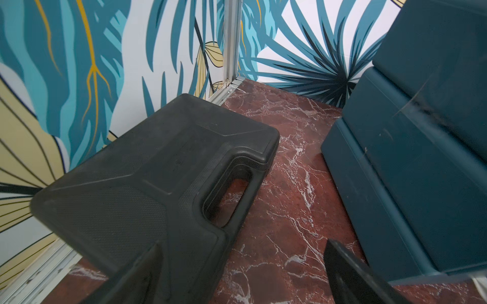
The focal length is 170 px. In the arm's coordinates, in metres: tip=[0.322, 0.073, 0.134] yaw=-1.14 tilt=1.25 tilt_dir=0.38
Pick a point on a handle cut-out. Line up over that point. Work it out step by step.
Handle cut-out: at (226, 200)
Where the gripper would land: (225, 287)
Gap right in the picture ≈ -0.006 m
Gap up in the picture ≈ 0.094 m
Picture right, in the arm's axes = (cos(yaw), sin(yaw)) = (cos(-1.14), sin(-1.14)) = (0.418, -0.909)
Picture up, in the arm's axes = (-sin(yaw), cos(yaw)) = (0.909, 0.418)
Move = gap right × picture right + gap up × picture up = -0.006 × (0.418, -0.909) + 0.094 × (0.909, 0.418) = (0.083, 0.045) m
Goal = tip + move = (0.322, 0.073) + (0.083, 0.045) = (0.405, 0.118) m
Length of the move = √(0.083² + 0.045²) = 0.094 m
Lined up to begin with (within 0.02 m)? 0.094 ≥ 0.02, so no
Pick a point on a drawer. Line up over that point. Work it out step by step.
Drawer: at (421, 157)
Where the gripper would land: (225, 287)
Gap right in the picture ≈ 0.161 m
Gap up in the picture ≈ 0.072 m
Picture right, in the arm's axes = (cos(yaw), sin(yaw)) = (cos(-1.14), sin(-1.14)) = (0.418, -0.909)
Picture up, in the arm's axes = (-sin(yaw), cos(yaw)) = (0.909, 0.418)
Move = gap right × picture right + gap up × picture up = 0.161 × (0.418, -0.909) + 0.072 × (0.909, 0.418) = (0.133, -0.116) m
Goal = tip + move = (0.322, 0.073) + (0.133, -0.116) = (0.455, -0.043) m
Length of the move = √(0.133² + (-0.116)²) = 0.176 m
Lined up to begin with (within 0.02 m)? 0.176 ≥ 0.02, so no
